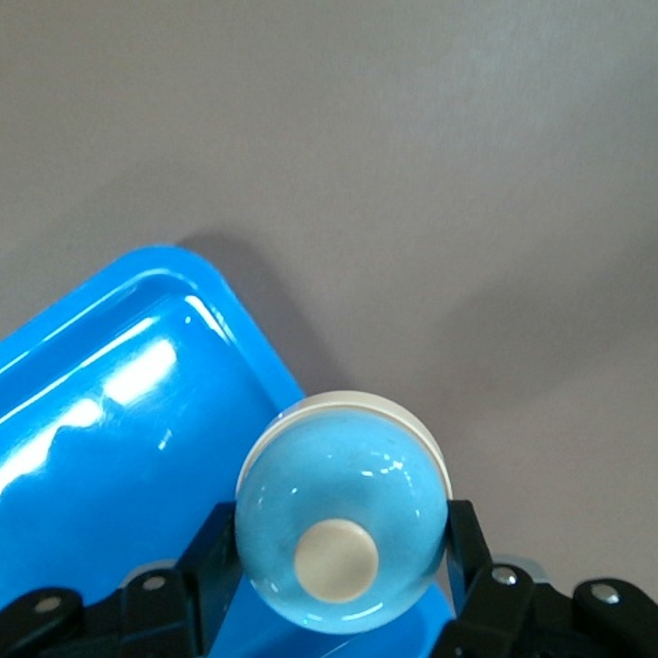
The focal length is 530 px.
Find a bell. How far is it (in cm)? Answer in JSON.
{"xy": [340, 524], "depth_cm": 12.5}
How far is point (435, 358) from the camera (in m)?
0.284
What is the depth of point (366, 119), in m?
0.270
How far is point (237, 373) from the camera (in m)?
0.283
